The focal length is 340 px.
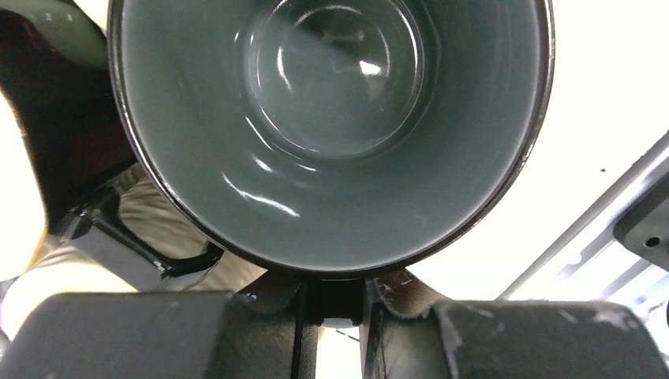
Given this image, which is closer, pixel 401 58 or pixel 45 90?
pixel 45 90

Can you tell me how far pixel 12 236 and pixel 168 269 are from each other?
0.04 m

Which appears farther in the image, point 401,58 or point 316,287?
point 401,58

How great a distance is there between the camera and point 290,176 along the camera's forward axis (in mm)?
116

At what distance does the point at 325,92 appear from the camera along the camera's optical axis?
0.13 m

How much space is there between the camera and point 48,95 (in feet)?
0.25

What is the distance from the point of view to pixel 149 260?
0.311ft

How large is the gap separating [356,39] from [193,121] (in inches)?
2.87

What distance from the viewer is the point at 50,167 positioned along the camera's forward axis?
0.07 m

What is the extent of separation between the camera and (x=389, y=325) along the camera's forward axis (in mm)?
72

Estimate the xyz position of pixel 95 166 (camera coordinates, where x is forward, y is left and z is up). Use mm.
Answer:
(90, 65, 6)

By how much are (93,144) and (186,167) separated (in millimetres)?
28

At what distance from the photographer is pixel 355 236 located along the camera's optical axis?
3.74 inches

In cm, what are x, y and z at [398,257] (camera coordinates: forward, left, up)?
(8.5, -1.4, -1.7)

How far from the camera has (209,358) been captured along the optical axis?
0.113 ft

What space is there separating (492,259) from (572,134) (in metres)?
0.08

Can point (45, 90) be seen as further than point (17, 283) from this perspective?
No

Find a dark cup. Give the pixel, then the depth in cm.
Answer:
(331,118), 13.3 cm
